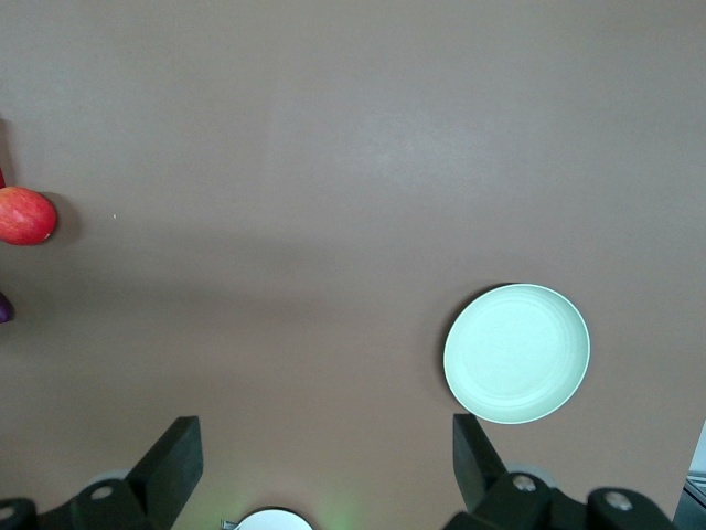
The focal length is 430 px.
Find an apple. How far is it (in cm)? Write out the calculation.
Position in the image: (23, 215)
Endpoints: (29, 189), (29, 245)
Size in the image = 245 - 189 = 56 px
Real size: about 7.5 cm
Depth = focal length * real size / size in the image = 430 * 7.5 / 56 = 57.6 cm
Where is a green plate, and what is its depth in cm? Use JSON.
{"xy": [517, 352], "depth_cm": 66.3}
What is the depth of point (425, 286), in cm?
64.5
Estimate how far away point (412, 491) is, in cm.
71.1
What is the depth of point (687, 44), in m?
0.586
